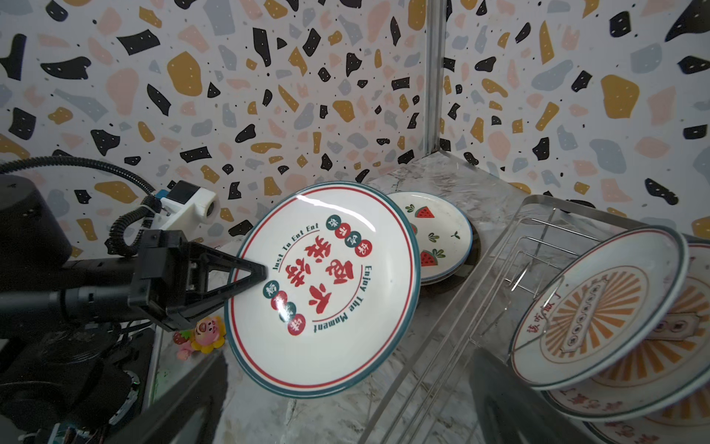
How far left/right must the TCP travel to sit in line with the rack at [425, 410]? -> 88 millimeters right.
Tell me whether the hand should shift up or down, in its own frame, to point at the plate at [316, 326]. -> Down.
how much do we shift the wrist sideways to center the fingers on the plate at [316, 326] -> 28 millimeters left.
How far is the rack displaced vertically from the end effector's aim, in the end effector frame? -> 218 millimeters down.
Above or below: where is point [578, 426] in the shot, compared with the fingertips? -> Below.
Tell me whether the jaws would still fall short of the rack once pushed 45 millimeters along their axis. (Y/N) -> Y.
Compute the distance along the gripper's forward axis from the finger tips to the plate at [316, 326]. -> ~102 millimeters.
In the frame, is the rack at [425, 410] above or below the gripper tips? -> Below.
